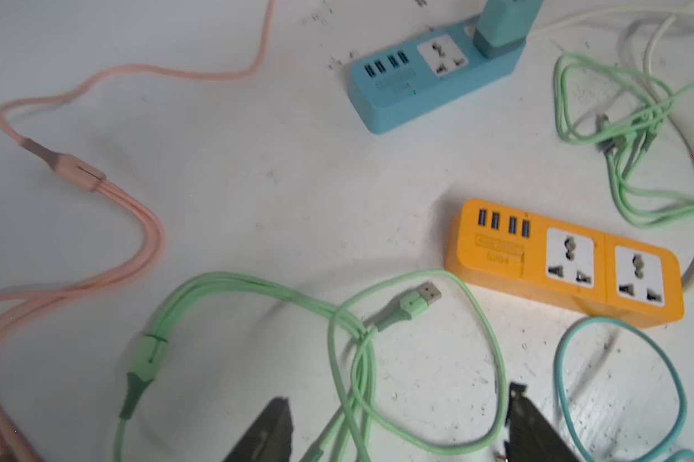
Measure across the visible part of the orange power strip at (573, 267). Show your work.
Physical size: about 16.2 cm
Opposite edges: (450, 235), (682, 296)
Apparent size = sqrt((682 - 450)^2 + (296 - 235)^2) = 240 px
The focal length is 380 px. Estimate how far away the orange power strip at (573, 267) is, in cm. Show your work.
Distance = focal length * physical size / apparent size = 380 * 16.2 / 240 = 25.6 cm
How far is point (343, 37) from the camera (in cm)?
34.9
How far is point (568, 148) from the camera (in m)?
0.331
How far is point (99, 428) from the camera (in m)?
0.212
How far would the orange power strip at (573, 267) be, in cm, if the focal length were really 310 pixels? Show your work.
Distance = focal length * physical size / apparent size = 310 * 16.2 / 240 = 20.9 cm
